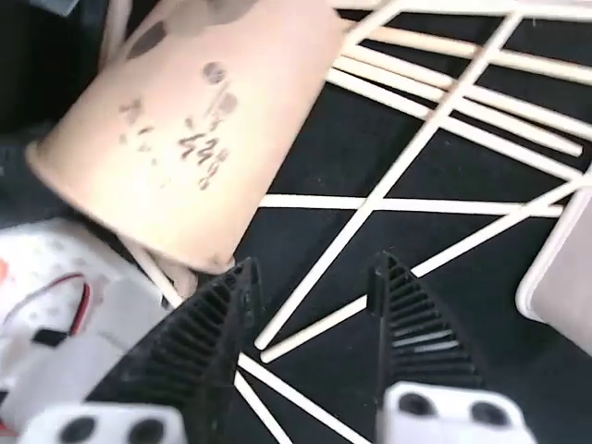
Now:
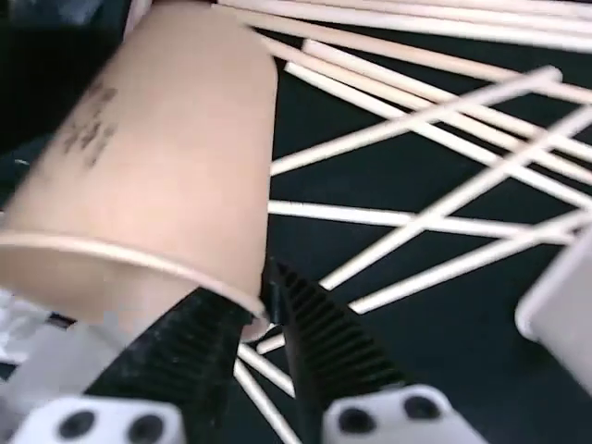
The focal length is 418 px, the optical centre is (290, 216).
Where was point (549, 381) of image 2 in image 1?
[554, 362]
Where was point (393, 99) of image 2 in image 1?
[383, 79]
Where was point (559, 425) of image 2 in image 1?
[566, 408]
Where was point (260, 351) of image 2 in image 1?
[264, 360]
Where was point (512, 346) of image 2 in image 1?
[515, 331]
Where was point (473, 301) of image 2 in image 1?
[474, 284]
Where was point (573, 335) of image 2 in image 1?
[577, 305]
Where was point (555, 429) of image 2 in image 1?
[563, 413]
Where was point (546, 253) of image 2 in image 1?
[539, 229]
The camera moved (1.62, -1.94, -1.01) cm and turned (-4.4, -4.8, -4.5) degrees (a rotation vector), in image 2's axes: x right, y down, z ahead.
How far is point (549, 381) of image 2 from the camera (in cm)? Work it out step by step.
In image 1: (554, 362)
Lens distortion: small
With the camera's turn undone = (554, 362) rotated by (4.4, 4.8, 4.5) degrees = (586, 356)
Shift in x = 586 - 549 = 37 px
Pixels from centre = 586 - 290 = 296 px
Depth = (focal length * move right - pixels from centre * move ahead) / shift = (418 * 1.62 - 296 * (-1.01)) / 37 = (677.16 - (-298.96)) / 37 = 976.12 / 37 = 26.4 cm
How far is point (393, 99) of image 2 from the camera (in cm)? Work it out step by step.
In image 1: (383, 79)
Lens distortion: small
With the camera's turn undone = (383, 79) rotated by (4.4, 4.8, 4.5) degrees = (436, 48)
Shift in y = 48 - 99 = -51 px
Pixels from centre = 48 - 216 = -168 px
Depth = (focal length * move down - pixels from centre * move ahead) / shift = (418 * (-1.94) - (-168) * (-1.01)) / (-51) = (-810.92 - 169.68) / (-51) = -980.6 / (-51) = 19.2 cm
